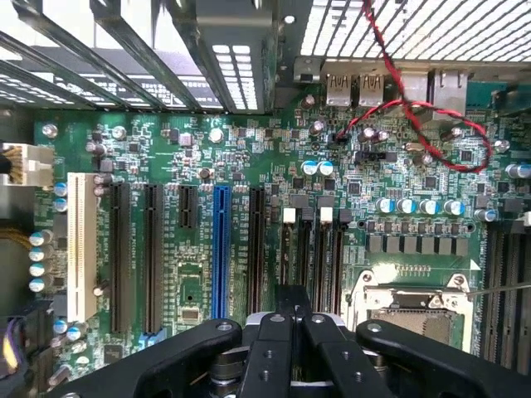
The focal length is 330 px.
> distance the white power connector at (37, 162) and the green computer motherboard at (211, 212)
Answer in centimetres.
Approx. 9.9 cm.
